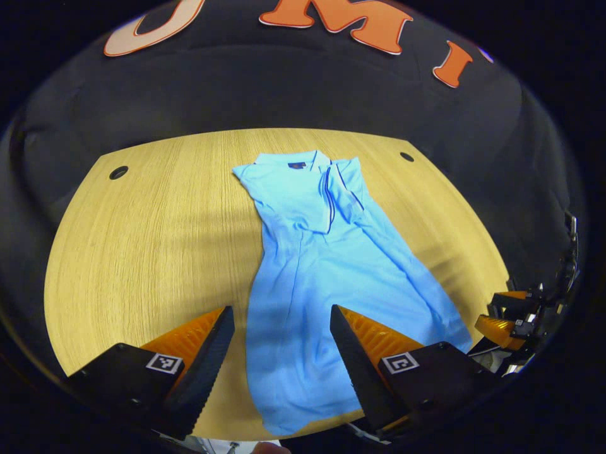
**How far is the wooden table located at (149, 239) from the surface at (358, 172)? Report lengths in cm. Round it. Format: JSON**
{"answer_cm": 43}

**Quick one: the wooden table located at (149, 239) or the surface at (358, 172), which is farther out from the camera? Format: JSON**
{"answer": "surface at (358, 172)"}

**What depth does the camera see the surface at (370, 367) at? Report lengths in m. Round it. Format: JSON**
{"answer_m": 0.07}

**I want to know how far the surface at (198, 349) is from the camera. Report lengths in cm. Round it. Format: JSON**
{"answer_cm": 8}

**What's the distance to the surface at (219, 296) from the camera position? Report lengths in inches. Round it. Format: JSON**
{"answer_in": 9}

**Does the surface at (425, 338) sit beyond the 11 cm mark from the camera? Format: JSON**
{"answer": true}

